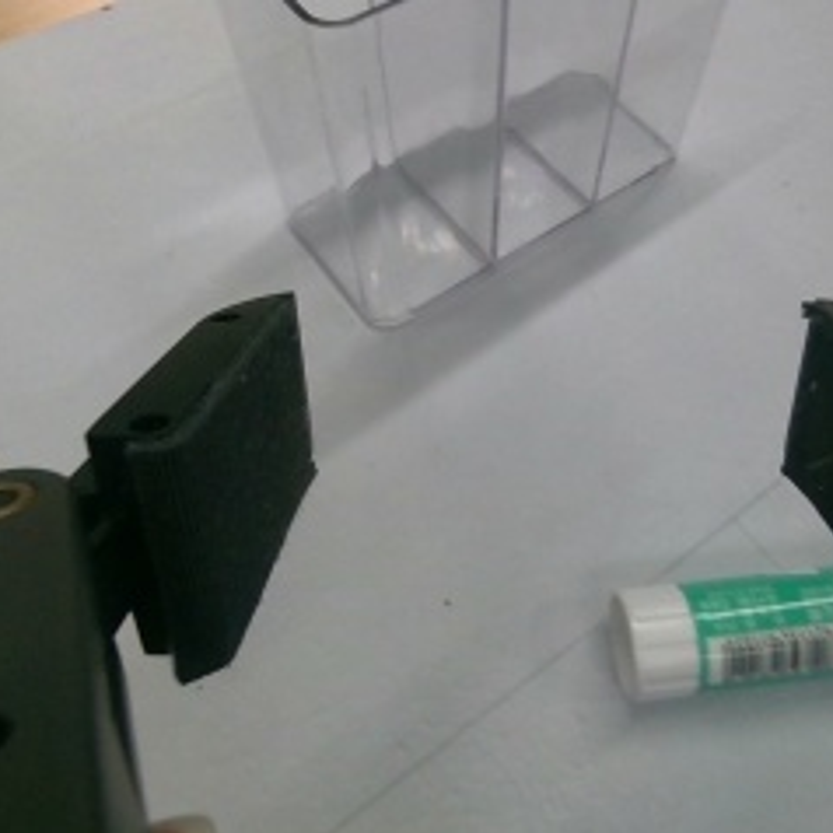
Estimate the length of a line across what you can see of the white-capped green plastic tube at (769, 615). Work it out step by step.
Physical span ≈ 2.3 cm
Endpoints: (764, 575), (777, 679)
Span in pixels = sqrt((777 - 764)^2 + (679 - 575)^2) = 105 px
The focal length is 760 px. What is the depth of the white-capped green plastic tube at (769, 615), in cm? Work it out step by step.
Depth = focal length * physical span / span in pixels = 760 * 2.3 / 105 = 16.6 cm
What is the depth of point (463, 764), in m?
0.172
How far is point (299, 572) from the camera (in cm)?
19.2
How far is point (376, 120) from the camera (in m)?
0.166
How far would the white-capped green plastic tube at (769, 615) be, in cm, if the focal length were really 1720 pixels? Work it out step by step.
Depth = focal length * physical span / span in pixels = 1720 * 2.3 / 105 = 37.7 cm
